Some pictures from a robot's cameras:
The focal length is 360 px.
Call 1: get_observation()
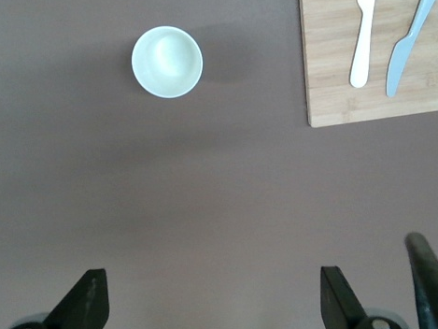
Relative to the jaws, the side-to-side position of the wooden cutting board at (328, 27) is 12.7 centimeters to the right.
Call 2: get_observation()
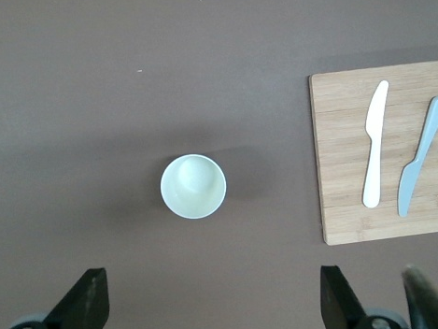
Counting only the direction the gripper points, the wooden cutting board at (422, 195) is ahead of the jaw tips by 32.8 centimeters.
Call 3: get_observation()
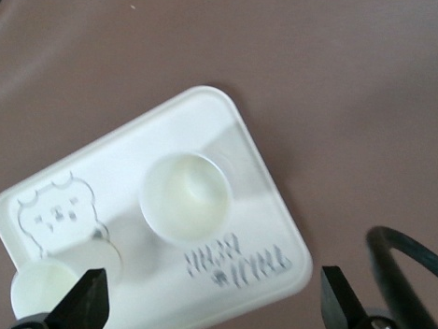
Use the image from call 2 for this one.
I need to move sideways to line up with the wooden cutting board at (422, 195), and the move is 27.0 centimeters to the right.
